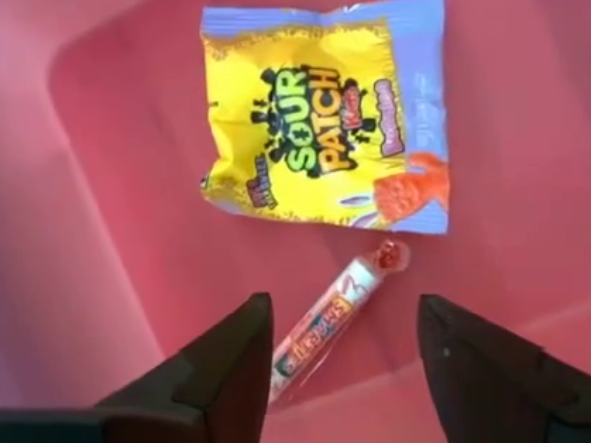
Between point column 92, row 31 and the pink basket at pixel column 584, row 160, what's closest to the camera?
The pink basket at pixel column 584, row 160

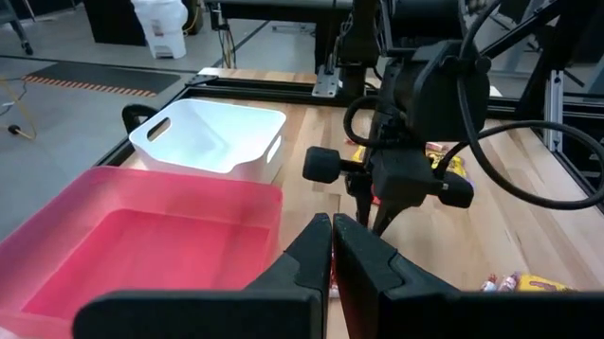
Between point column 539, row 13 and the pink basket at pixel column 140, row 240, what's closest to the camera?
The pink basket at pixel column 140, row 240

